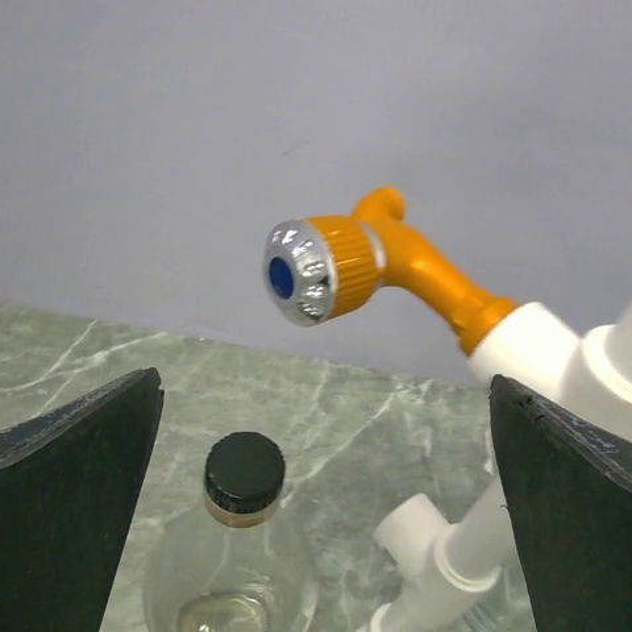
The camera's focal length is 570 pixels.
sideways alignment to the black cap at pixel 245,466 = 0.030 m left.
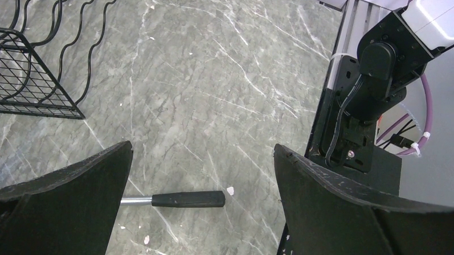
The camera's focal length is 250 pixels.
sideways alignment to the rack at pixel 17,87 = 0.253 m left.
